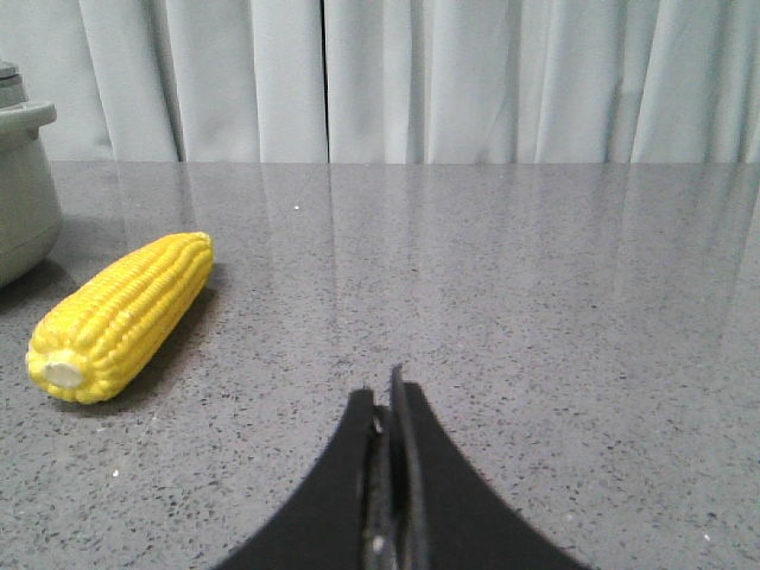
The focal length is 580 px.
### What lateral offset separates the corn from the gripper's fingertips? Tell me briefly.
About 0.132 m to the left, I think.

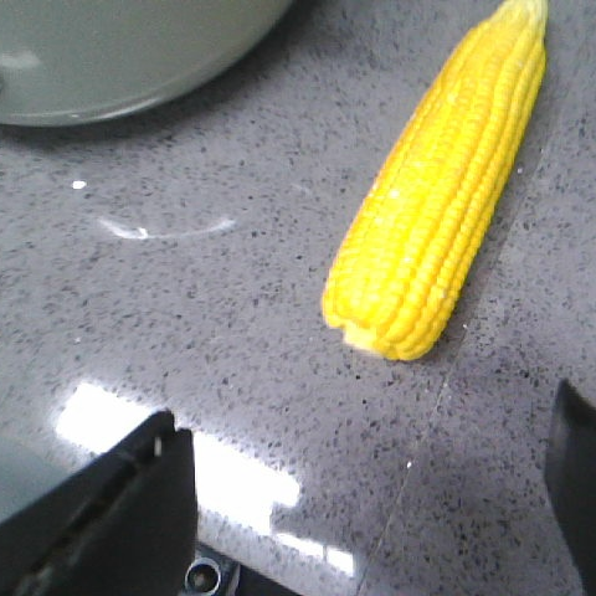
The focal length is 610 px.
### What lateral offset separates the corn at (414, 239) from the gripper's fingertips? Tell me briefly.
About 0.018 m to the right, I think.

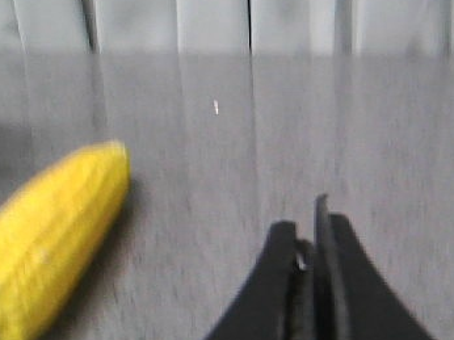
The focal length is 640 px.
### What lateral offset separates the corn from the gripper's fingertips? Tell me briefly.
About 0.129 m to the left, I think.

